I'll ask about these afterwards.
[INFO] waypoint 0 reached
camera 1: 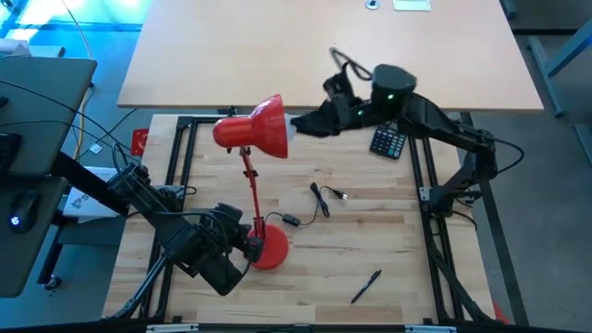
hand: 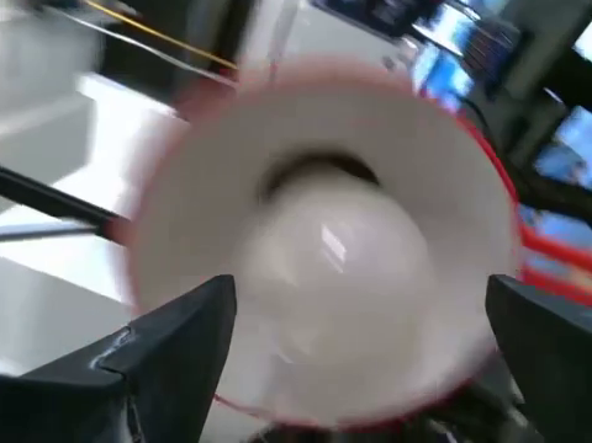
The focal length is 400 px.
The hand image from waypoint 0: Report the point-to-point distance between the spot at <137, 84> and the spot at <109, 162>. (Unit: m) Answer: approx. 0.73 metres
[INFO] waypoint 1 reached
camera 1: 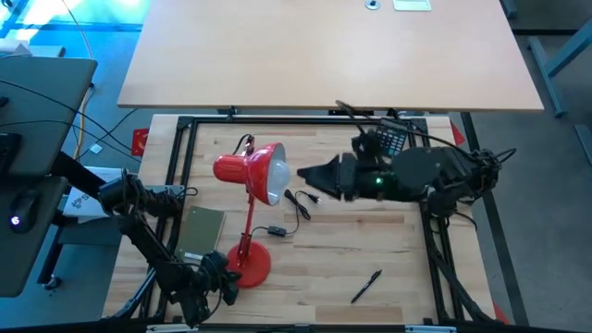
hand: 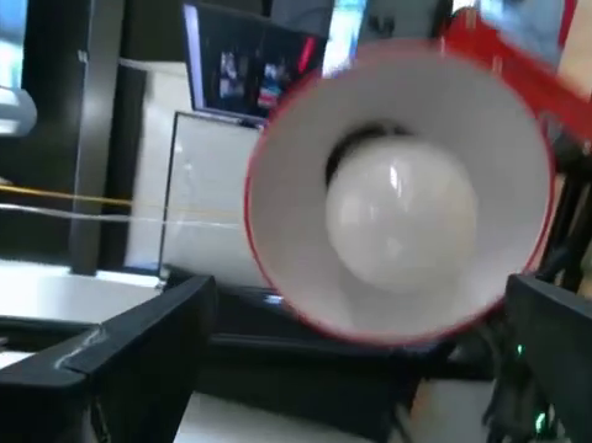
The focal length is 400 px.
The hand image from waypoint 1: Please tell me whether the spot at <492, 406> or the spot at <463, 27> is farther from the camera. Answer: the spot at <492, 406>
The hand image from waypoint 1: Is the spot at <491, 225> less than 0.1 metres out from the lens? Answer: no
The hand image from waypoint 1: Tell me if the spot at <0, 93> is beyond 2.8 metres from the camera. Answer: no
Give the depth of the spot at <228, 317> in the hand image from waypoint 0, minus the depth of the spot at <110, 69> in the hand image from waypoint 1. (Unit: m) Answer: -2.74 metres
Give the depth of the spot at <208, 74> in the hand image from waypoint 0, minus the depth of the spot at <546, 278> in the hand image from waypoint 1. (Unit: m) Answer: 2.36 metres
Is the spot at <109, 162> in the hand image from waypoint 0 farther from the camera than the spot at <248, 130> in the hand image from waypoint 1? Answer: yes
